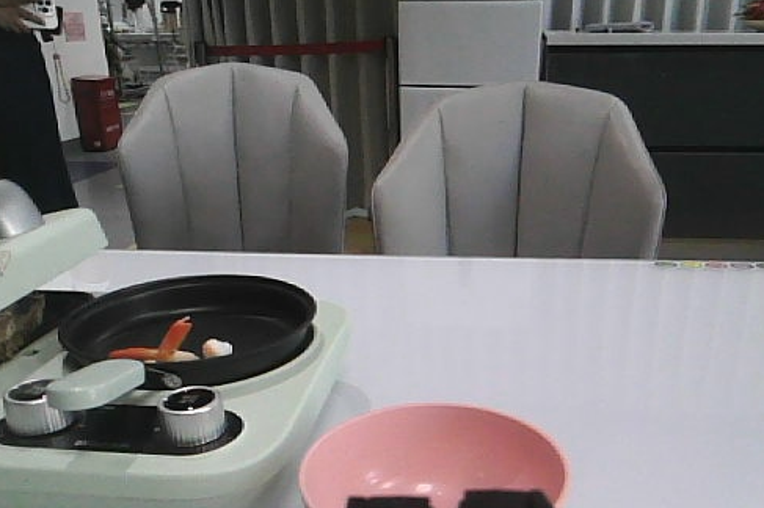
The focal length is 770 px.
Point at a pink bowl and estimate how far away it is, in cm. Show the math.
Pixel: (435, 452)
Edges: (300, 476), (566, 473)
Span in pixels = sqrt((566 - 300)**2 + (476 - 473)**2) = 266 px
Physical span ~ 13.0 cm
Depth = focal length * physical span / span in pixels = 770 * 13.0 / 266 = 37.6 cm
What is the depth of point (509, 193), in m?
1.338
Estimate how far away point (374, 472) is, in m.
0.411
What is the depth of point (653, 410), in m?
0.559
